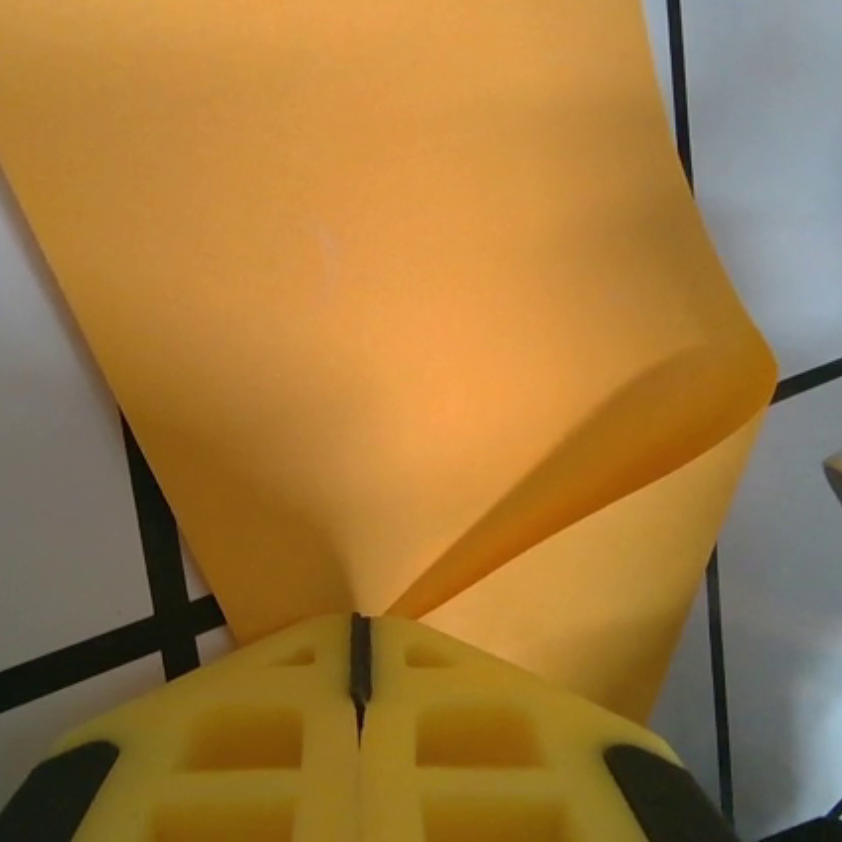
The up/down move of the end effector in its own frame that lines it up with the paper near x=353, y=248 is 4 centimetres up.
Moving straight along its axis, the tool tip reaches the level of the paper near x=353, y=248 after 2 centimetres.
